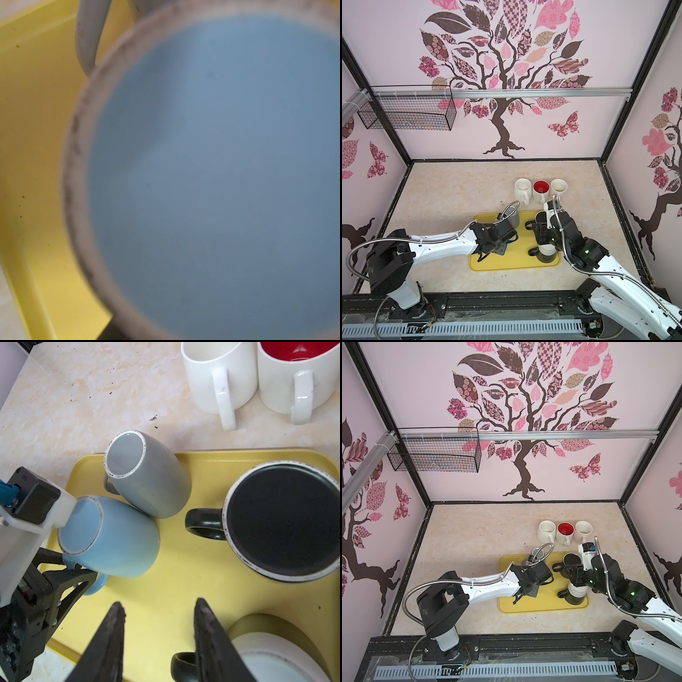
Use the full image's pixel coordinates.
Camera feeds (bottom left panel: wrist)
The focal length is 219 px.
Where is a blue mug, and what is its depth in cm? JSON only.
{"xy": [115, 537], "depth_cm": 21.9}
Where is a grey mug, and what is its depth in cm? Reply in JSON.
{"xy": [151, 477], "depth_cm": 22.7}
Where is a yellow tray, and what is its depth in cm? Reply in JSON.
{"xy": [191, 571], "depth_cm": 25.9}
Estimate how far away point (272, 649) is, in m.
0.128
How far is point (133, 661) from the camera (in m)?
0.252
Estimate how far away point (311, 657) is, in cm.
15.0
